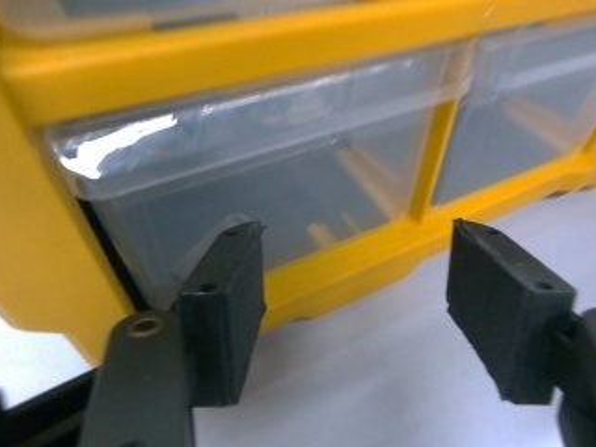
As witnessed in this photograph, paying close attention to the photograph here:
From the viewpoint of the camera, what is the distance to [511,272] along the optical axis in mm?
76

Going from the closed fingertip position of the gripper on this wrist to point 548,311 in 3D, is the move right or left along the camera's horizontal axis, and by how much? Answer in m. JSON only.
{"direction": "right", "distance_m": 0.028}

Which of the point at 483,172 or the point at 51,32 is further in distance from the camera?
the point at 483,172

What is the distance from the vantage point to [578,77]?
0.554 ft

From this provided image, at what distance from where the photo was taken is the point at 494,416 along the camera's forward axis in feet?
0.471

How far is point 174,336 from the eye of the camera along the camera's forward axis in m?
0.067

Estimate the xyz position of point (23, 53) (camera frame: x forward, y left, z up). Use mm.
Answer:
(76, 49, 31)

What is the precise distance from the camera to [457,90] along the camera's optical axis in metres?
0.124

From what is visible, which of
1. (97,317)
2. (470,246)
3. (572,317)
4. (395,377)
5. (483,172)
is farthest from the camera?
(483,172)

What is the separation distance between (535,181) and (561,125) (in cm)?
3.0

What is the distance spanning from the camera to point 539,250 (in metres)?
0.199

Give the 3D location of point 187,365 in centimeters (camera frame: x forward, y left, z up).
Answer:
(6.4, 1.7, -2.2)

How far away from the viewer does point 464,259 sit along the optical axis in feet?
0.317

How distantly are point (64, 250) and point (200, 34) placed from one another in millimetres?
57

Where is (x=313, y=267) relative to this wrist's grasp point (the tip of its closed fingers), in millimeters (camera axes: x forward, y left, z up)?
(48, 11, -10)

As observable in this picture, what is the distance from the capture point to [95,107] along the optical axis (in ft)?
0.272

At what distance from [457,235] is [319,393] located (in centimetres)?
8.4

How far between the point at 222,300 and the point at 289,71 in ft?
0.189

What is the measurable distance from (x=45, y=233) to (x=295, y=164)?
0.068 m

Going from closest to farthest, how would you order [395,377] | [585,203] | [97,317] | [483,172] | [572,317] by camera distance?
[572,317]
[97,317]
[395,377]
[483,172]
[585,203]

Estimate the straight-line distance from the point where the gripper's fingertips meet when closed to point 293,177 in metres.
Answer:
0.034

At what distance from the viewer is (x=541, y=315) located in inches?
2.77

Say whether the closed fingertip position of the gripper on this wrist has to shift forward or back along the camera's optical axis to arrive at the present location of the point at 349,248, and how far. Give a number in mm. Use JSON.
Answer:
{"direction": "forward", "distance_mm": 54}

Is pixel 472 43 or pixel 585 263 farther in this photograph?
pixel 585 263

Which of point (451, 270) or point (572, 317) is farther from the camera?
point (451, 270)

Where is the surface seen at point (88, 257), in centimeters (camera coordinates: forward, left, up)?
(9.9, 5.0, -0.8)

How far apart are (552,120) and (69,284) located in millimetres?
204
